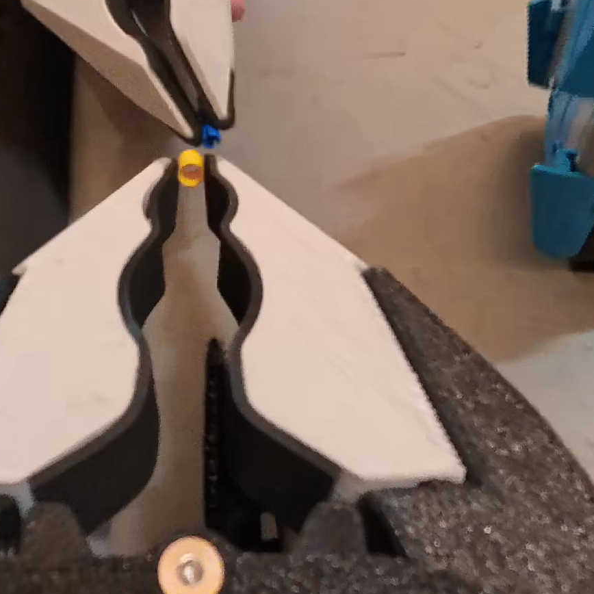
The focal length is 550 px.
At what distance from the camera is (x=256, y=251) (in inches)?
3.91

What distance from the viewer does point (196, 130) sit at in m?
0.141

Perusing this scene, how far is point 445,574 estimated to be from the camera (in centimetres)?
6.3

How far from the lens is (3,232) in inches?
7.11

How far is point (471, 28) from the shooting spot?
204 millimetres

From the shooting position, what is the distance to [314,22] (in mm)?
217

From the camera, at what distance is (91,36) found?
0.430ft

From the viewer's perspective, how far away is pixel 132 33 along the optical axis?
13.3cm
